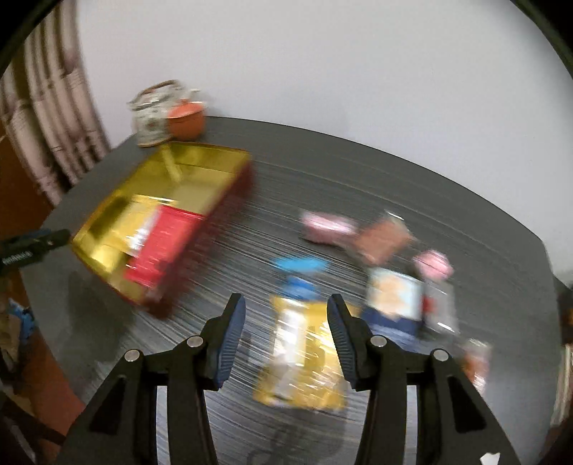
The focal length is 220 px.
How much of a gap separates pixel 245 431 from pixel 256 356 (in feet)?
0.248

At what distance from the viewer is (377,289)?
7.97 inches

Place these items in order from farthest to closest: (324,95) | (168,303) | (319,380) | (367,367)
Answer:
(324,95), (168,303), (319,380), (367,367)

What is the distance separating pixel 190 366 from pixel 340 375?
144 millimetres

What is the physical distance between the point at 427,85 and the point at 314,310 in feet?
1.309

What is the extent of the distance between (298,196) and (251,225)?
0.080 meters

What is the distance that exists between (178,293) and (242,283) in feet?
0.222

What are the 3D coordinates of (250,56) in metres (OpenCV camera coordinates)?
(-0.069, -0.382, 0.327)

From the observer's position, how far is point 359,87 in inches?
12.22

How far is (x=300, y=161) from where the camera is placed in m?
0.352

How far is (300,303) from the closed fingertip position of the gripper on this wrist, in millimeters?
64

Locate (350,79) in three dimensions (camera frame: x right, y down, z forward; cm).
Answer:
(11.9, -29.6, 30.5)

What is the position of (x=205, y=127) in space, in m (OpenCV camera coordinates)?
(-0.182, -0.268, 0.439)

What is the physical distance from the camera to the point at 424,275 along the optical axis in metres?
0.205

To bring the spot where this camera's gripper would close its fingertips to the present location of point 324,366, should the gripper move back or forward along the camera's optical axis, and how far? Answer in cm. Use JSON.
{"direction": "forward", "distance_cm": 3.1}

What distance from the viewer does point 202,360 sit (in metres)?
0.069

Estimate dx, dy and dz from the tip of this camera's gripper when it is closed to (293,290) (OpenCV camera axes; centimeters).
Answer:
(0.7, 0.6, 6.6)

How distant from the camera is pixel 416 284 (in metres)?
0.202

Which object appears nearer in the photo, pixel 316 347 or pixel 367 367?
pixel 367 367

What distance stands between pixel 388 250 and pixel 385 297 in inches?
2.24

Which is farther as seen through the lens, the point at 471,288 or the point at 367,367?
the point at 471,288

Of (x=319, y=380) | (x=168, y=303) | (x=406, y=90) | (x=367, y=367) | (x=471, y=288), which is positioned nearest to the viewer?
(x=367, y=367)

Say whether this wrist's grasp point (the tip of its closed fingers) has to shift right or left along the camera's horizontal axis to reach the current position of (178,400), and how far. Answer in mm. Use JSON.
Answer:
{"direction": "left", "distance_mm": 32}

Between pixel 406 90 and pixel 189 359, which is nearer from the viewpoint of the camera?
pixel 189 359

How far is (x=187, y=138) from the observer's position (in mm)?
393

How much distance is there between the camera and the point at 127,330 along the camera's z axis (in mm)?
184

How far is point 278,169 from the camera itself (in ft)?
1.106
